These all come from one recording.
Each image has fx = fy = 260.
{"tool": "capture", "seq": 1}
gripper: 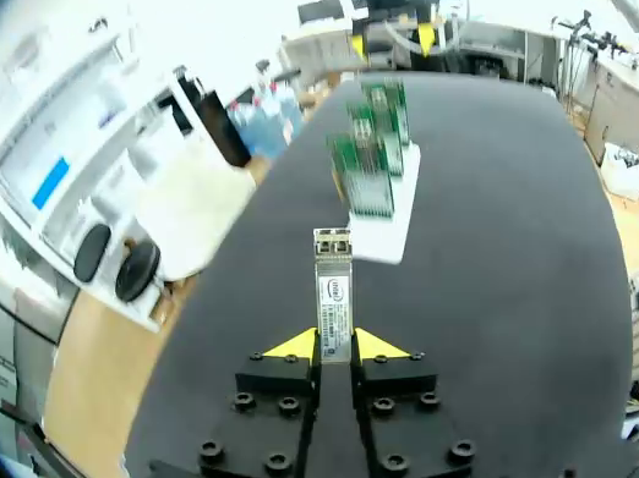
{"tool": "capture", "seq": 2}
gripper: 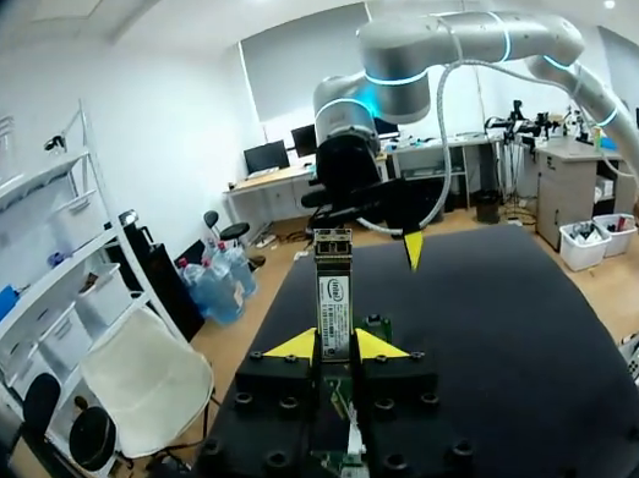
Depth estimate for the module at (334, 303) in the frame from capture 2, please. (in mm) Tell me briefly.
I'd estimate 106 mm.

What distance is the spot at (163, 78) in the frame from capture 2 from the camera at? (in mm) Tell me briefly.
It's 1847 mm away.

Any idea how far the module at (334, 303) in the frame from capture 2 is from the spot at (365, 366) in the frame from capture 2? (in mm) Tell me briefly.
My estimate is 33 mm.

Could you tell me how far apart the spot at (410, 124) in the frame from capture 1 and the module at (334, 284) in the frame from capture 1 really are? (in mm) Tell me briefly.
Roughly 499 mm.

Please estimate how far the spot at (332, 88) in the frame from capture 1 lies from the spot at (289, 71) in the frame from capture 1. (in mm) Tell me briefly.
I'd say 612 mm.

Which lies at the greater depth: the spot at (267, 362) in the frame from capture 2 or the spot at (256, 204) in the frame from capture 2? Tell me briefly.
It's the spot at (256, 204) in the frame from capture 2.

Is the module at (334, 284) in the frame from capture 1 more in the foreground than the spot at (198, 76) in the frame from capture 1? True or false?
true

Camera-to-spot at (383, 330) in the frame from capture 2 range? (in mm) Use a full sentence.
The camera is 267 mm from the spot at (383, 330) in the frame from capture 2.

